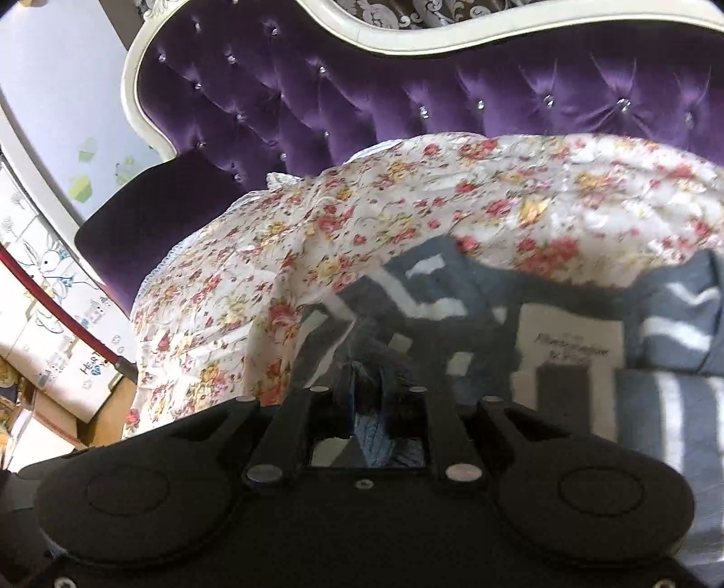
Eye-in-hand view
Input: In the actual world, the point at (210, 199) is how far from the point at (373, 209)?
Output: 41.2 cm
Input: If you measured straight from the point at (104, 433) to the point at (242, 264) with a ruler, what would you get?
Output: 113.2 cm
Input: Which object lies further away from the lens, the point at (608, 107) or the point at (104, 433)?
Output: The point at (104, 433)
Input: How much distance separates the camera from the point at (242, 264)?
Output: 41.0 cm
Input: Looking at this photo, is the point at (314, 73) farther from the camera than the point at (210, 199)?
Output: No
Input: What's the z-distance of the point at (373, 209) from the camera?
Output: 36.7 cm
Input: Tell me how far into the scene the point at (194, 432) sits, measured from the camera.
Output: 7.0 cm
